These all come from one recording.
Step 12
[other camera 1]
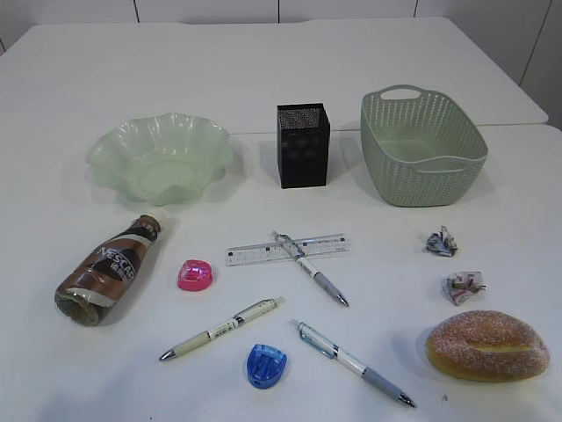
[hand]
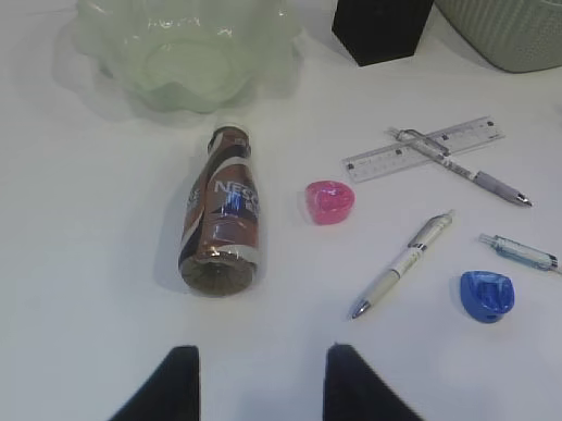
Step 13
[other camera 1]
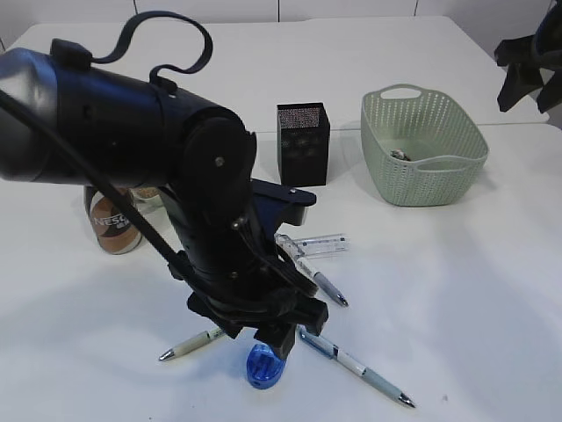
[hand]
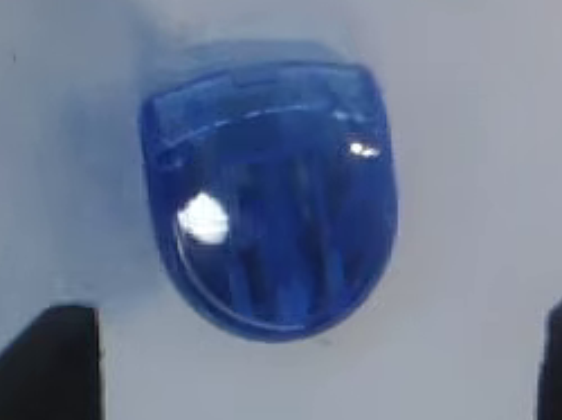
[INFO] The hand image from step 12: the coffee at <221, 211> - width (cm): 5.6
